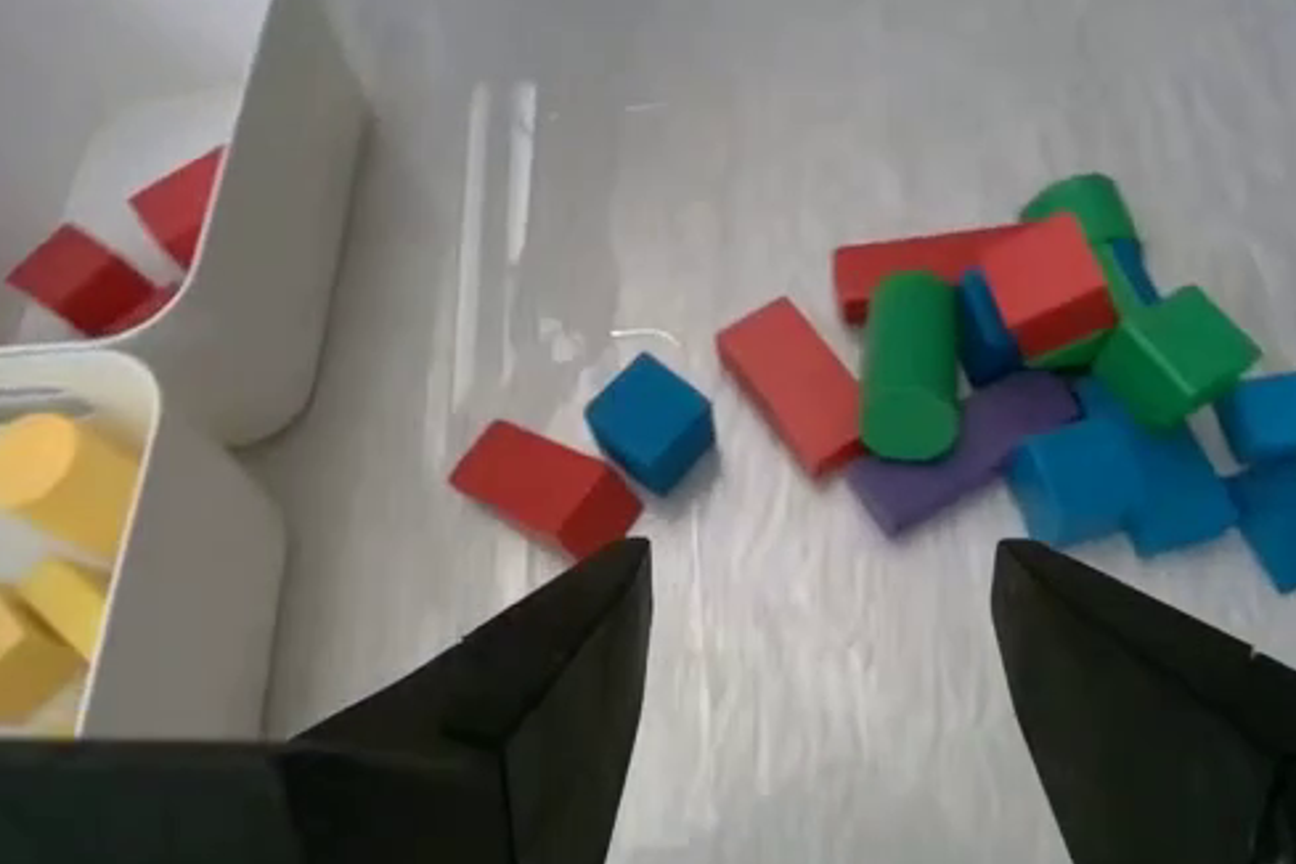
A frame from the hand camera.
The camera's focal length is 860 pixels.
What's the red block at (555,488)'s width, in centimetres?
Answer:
2.9
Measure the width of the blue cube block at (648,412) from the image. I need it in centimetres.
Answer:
3.7
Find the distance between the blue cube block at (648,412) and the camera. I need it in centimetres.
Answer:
27.2
